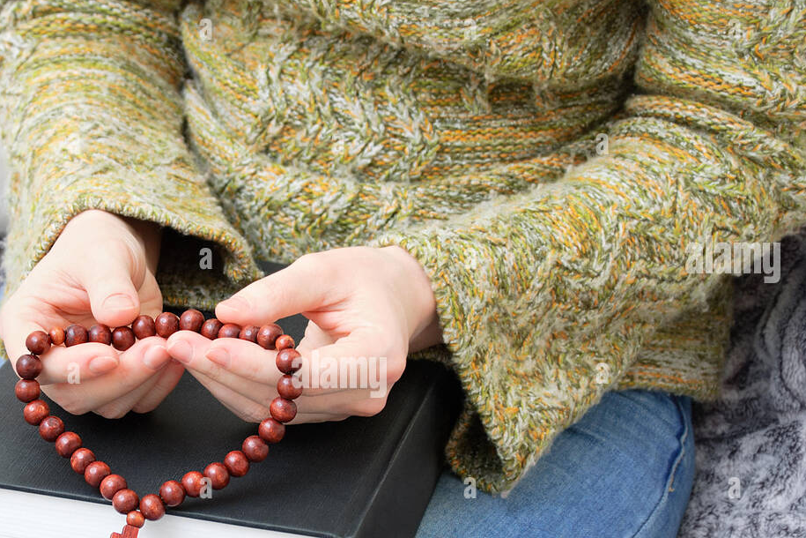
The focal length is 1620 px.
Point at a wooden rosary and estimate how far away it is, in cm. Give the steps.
Location: (170, 488)
Edges: (92, 485), (277, 325)
Apparent size = sqrt((277 - 92)**2 + (485 - 325)**2) = 245 px
True size ~ 10.5 cm
Depth = focal length * true size / apparent size = 1620 * 10.5 / 245 = 69.4 cm
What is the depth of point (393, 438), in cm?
72.0
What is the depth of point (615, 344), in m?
0.832
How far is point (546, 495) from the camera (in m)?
0.812
